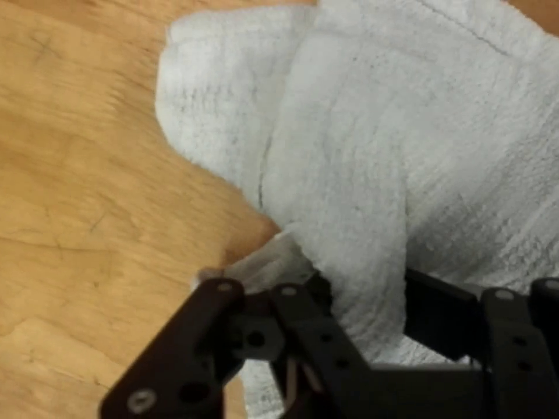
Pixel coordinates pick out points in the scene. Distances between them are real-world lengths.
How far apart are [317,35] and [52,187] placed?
0.426ft

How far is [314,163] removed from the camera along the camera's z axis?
153 millimetres

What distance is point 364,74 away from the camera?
151 mm

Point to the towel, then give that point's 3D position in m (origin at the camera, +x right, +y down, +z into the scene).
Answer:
(346, 192), at (0.024, -0.006, 0.151)

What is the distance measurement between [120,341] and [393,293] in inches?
5.30

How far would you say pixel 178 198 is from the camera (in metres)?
0.183

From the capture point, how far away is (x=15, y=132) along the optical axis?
7.24 inches

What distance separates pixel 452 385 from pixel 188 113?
0.412 ft

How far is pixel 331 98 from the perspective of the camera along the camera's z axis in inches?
6.01

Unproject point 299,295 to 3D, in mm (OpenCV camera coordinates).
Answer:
(6, 24, 117)

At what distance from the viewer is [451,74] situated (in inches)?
5.99

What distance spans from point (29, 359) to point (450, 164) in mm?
214

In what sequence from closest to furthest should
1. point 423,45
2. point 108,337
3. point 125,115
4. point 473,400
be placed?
1. point 473,400
2. point 423,45
3. point 125,115
4. point 108,337

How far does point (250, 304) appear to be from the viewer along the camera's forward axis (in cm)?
12.2

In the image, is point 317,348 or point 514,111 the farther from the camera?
point 514,111

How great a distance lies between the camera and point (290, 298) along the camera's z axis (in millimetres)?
116

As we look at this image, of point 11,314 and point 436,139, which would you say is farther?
point 11,314

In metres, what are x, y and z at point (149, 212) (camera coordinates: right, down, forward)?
(-0.057, 0.001, 0.186)
